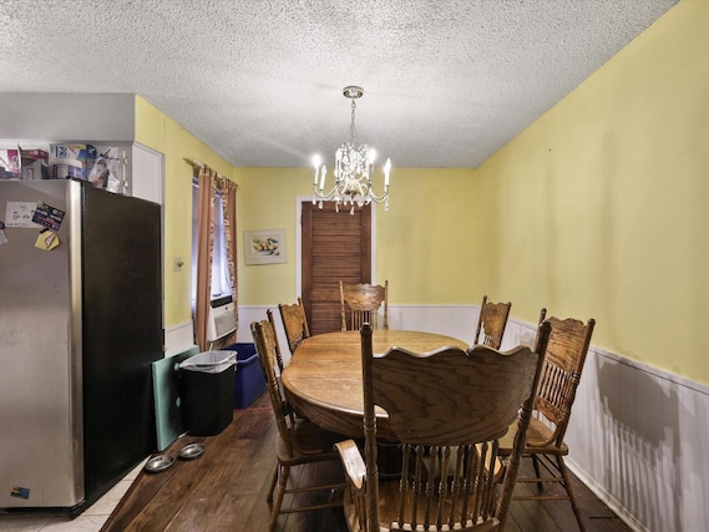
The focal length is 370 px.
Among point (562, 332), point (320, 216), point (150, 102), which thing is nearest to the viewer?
point (562, 332)

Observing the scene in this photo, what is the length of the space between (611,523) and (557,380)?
75cm

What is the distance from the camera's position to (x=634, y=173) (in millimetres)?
1801

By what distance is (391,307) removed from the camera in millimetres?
4257

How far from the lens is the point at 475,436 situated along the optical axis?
964mm

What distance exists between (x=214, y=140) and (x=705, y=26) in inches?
131

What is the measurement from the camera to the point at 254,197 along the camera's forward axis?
4.32m

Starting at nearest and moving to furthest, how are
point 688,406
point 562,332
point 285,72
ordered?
point 688,406
point 562,332
point 285,72

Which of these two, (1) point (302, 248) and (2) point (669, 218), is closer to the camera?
(2) point (669, 218)

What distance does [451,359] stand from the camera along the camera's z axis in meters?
0.92

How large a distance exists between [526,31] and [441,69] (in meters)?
0.48

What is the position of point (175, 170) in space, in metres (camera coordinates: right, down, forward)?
(-1.42, -0.76, 3.02)

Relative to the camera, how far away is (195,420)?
2.82m

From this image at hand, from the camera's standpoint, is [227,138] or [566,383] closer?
[566,383]

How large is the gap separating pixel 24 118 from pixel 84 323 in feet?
5.35

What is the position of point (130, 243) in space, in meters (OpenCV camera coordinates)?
(-1.37, -0.14, 2.35)

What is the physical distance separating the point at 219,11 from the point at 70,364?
1.85m

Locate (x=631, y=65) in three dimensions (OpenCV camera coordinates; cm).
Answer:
(141, -102, 182)

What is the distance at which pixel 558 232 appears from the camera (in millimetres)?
2503

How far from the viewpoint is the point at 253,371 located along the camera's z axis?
3544 mm

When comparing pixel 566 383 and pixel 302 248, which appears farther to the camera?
pixel 302 248

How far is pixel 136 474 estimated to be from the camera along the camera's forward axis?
2330 mm

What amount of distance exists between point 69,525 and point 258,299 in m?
2.61
